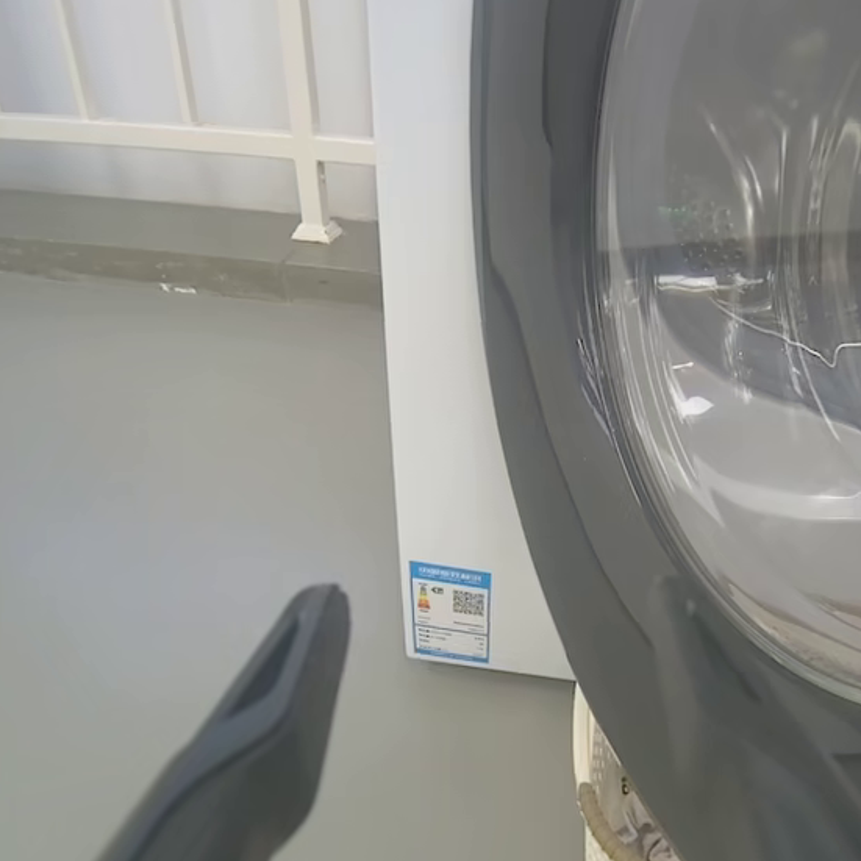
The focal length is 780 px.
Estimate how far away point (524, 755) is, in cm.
60.8
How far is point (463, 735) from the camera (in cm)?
62.0
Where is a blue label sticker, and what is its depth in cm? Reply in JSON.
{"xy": [452, 610], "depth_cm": 61.6}
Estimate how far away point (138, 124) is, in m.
1.235
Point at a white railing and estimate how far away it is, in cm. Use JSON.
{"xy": [36, 124], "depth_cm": 124.9}
